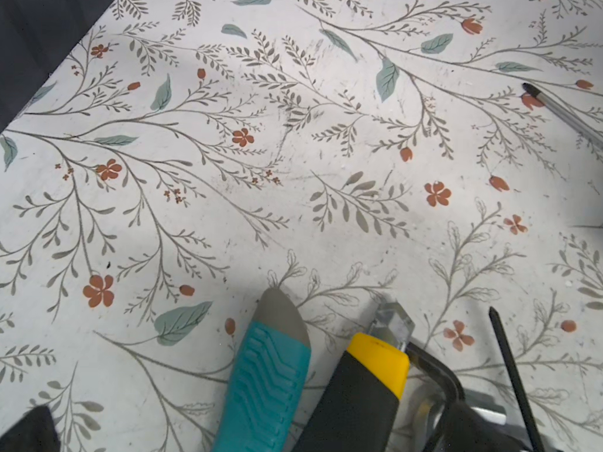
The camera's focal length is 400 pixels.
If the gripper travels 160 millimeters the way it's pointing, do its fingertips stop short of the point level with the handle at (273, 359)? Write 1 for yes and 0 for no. 0
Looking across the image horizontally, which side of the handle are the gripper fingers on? Left
